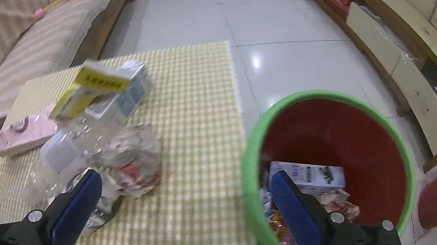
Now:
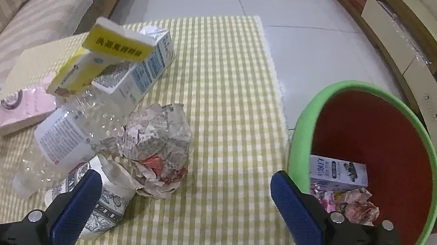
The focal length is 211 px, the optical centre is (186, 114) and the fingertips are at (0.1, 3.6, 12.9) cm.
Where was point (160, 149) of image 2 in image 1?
[134, 158]
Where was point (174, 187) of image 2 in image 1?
[149, 189]
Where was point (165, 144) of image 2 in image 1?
[137, 154]
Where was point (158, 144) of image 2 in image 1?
[132, 154]
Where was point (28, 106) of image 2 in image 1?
[34, 130]
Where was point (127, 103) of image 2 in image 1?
[113, 125]
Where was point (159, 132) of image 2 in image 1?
[132, 145]
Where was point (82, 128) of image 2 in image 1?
[79, 146]
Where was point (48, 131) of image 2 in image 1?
[51, 149]
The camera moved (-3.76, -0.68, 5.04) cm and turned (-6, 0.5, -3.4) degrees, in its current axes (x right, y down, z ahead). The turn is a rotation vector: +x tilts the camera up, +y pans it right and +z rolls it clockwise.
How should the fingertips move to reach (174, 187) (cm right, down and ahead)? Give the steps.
In image 1: (149, 189)
Lens distortion: too large to triangulate
Depth ≈ 18.5 cm
Right of the camera ≈ -1.1 cm
Down from the camera ≈ 6.7 cm
Offset = (right, down, depth) - fingertips = (-1.1, 6.7, 18.5) - (0.1, 3.6, 12.9) = (-1.2, 3.1, 5.6) cm
Between the fingers? no
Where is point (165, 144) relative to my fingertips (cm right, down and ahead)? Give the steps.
In image 1: (137, 154)
Lens distortion: small
Without the rotation = (137, 154) rotated by (6, -0.5, 3.4) degrees = (134, 129)
Parallax in x = 134 - 165 = -31 px
Pixels from centre = 134 - 186 = -52 px
Depth = (focal length × move right - pixels from centre × move ahead) / parallax = (211 × (-3.76) - (-52) × 5.04) / (-31) = (-793.36 - (-262.08)) / (-31) = -531.28 / (-31) = 17.1 cm
Right of the camera = (x - centre x) × depth / focal length = (165 - 186) × 17.1 / 211 = -1.7 cm
Down from the camera = (y - centre y) × depth / focal length = (144 - 114) × 17.1 / 211 = 2.4 cm
Offset = (right, down, depth) - fingertips = (-1.7, 2.4, 17.1) - (0.1, 3.6, 12.9) = (-1.8, -1.2, 4.2) cm
Between the fingers? no
